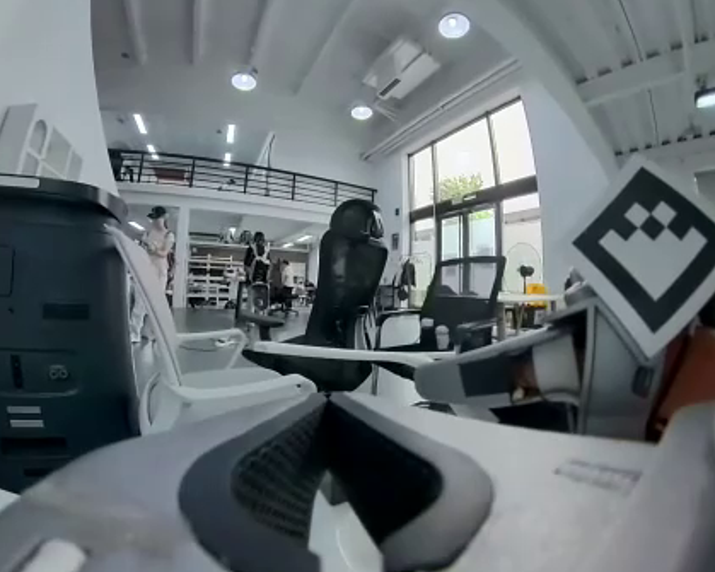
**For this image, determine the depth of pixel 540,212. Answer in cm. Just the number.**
360.8

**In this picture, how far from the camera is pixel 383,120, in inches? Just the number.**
217.1

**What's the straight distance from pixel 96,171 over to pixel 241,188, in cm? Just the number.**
338.8

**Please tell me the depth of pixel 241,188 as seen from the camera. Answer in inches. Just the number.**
202.1

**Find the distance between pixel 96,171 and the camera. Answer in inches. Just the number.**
74.5

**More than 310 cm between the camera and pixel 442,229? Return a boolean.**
true

